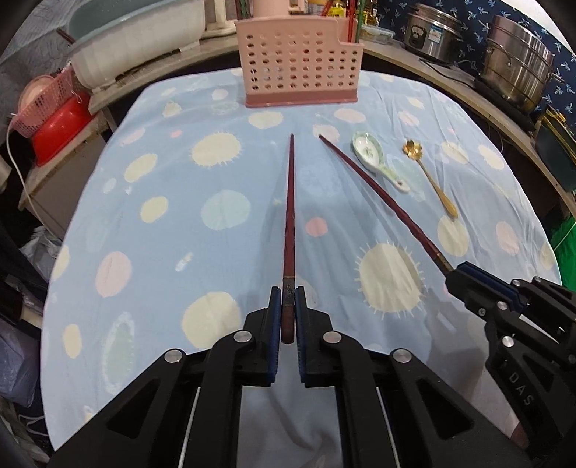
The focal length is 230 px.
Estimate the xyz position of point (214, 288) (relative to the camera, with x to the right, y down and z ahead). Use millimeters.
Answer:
(-57, 42, 166)

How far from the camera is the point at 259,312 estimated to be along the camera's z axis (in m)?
0.099

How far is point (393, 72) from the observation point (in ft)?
1.813

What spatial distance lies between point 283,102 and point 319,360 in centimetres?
34.5

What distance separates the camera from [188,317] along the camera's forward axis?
0.152 m

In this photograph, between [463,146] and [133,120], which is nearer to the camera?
[463,146]

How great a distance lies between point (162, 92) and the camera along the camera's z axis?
345 mm

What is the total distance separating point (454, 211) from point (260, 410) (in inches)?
10.12

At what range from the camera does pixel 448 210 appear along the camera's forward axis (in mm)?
201

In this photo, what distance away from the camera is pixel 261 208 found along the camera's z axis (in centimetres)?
20.7

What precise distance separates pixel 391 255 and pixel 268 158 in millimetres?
164

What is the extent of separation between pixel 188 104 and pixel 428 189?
0.390 meters

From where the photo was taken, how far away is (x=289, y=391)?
12.6 cm

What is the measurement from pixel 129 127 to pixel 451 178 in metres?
0.500

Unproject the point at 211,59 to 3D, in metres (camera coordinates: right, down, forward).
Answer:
(-0.191, -0.435, 0.416)

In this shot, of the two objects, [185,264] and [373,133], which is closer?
[185,264]

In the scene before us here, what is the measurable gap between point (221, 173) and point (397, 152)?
0.216 metres

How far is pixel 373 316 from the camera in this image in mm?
154

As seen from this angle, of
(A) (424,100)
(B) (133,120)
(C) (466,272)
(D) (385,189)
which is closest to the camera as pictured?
(C) (466,272)

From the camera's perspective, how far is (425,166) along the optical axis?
238 millimetres

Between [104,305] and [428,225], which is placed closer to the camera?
[104,305]

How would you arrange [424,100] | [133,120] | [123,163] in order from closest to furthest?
[123,163] < [133,120] < [424,100]

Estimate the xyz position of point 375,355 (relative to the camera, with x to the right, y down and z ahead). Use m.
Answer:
(0.032, 0.045, 0.071)
